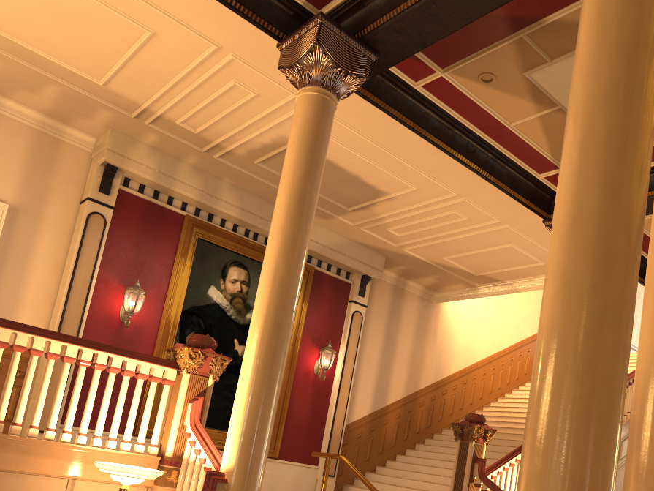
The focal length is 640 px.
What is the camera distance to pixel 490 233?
10.3 meters

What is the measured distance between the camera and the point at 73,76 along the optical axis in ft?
27.4

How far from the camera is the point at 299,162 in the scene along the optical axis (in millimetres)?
5602

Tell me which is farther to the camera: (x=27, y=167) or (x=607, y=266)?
(x=27, y=167)

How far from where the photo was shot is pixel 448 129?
7395mm

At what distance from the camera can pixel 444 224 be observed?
10257 mm

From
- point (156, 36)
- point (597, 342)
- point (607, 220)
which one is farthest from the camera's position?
point (156, 36)

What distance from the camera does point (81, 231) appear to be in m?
9.19

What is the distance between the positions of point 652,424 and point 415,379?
10.6 m

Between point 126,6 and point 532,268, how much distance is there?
773 centimetres

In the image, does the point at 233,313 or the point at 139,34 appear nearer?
the point at 139,34

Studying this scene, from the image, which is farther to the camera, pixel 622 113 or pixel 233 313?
pixel 233 313

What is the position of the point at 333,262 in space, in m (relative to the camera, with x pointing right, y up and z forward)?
(0.12, -0.31, 11.75)

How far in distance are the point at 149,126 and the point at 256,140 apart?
148 centimetres

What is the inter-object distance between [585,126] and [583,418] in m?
1.16

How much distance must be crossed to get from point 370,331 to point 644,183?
33.6 feet

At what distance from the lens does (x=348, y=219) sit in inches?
429

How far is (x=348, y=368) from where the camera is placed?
11604 mm

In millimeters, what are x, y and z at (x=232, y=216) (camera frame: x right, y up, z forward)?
(-1514, 434, 10516)

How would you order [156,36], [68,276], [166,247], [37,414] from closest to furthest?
[37,414], [156,36], [68,276], [166,247]

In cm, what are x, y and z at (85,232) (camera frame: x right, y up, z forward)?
(-333, 15, 918)

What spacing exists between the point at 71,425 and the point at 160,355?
13.9 feet

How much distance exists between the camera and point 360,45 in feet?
19.6
